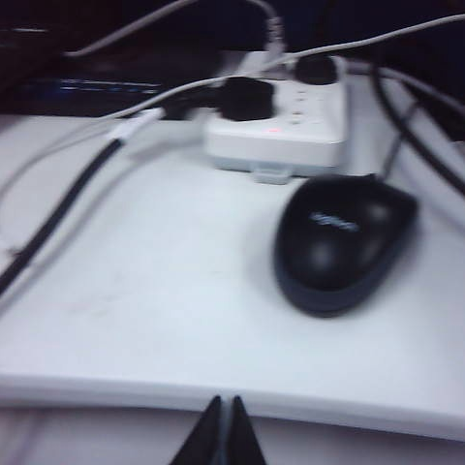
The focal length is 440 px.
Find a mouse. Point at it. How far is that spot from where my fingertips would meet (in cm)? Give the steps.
Where the fingertips would meet: pixel (225, 402), depth ~ 9.6 cm
Mouse: pixel (345, 242), depth ~ 19.8 cm
Forward = object depth - fingertip depth = 19.8 - 9.6 = 10.2 cm
Right of the fingertips ~ 4.4 cm
Down from the fingertips ~ -3.2 cm
Total distance = sqrt(forward**2 + right**2 + down**2) = sqrt(10.2**2 + 4.4**2 + (-3.2)**2) = 11.6 cm
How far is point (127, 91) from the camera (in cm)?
37.2
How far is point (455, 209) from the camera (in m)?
0.29
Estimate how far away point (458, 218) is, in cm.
27.8
